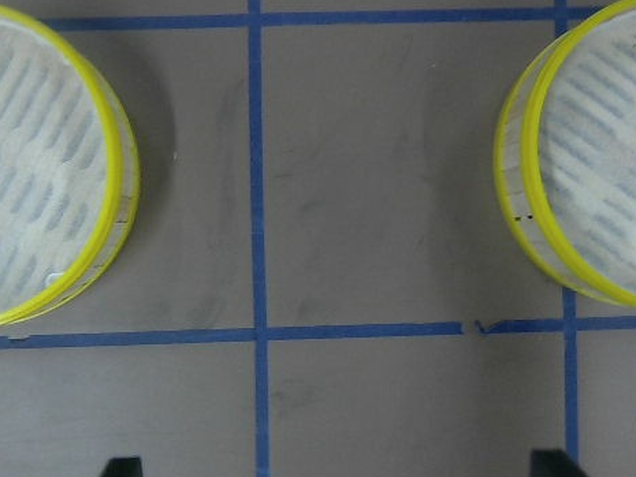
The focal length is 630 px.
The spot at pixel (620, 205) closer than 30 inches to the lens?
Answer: Yes
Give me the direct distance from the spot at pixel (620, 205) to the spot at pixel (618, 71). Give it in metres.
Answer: 0.097 metres
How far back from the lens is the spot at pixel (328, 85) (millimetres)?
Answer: 482 millimetres
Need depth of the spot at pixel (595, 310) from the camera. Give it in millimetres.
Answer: 502 millimetres
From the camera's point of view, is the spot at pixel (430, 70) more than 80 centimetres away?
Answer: No
